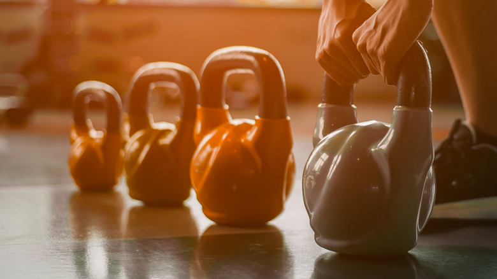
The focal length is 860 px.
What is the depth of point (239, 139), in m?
1.32
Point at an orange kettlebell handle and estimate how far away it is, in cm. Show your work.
Pixel: (239, 64)
Edges: (202, 67), (285, 90)
Span in pixels = sqrt((285 - 202)^2 + (90 - 67)^2) = 86 px
True span ≈ 13.5 cm
Depth = focal length * true span / span in pixels = 860 * 13.5 / 86 = 135.0 cm
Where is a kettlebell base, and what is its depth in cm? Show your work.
Pixel: (366, 248)
Edges: (318, 244), (413, 247)
Span in pixels = sqrt((413 - 318)^2 + (247 - 244)^2) = 95 px
True span ≈ 12.5 cm
Depth = focal length * true span / span in pixels = 860 * 12.5 / 95 = 113.2 cm
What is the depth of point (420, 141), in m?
1.09
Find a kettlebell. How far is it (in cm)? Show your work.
Pixel: (373, 168)
Edges: (348, 252), (417, 42)
Span in pixels = sqrt((417 - 348)^2 + (252 - 42)^2) = 221 px
True span ≈ 28.6 cm
Depth = focal length * true span / span in pixels = 860 * 28.6 / 221 = 111.3 cm
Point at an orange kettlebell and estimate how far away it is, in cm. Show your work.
Pixel: (242, 146)
Edges: (242, 46), (242, 225)
Span in pixels = 225 - 46 = 179 px
True span ≈ 27.4 cm
Depth = focal length * true span / span in pixels = 860 * 27.4 / 179 = 131.6 cm
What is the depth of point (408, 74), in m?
1.09
